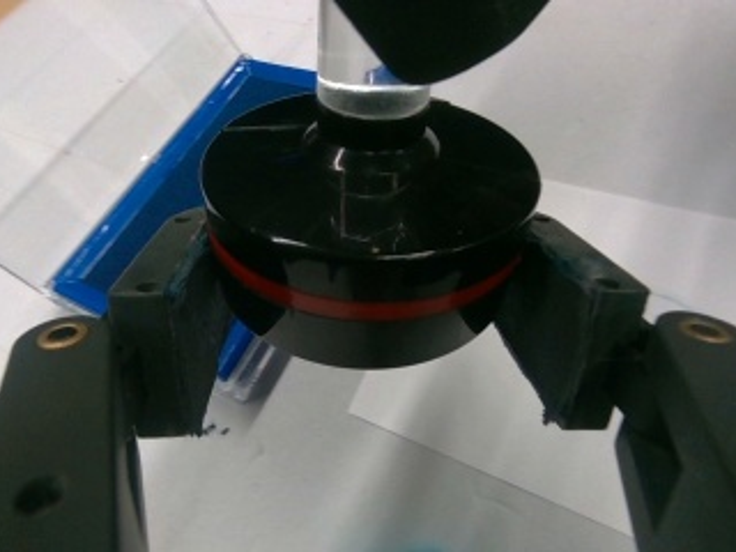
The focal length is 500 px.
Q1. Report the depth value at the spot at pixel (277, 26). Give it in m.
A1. 0.27 m, roughly.

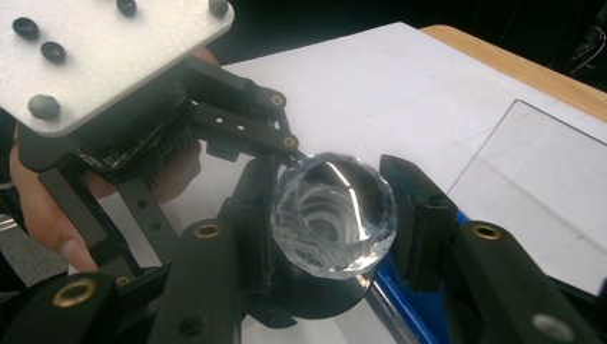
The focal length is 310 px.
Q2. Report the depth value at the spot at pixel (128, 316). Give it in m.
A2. 0.06 m, roughly.

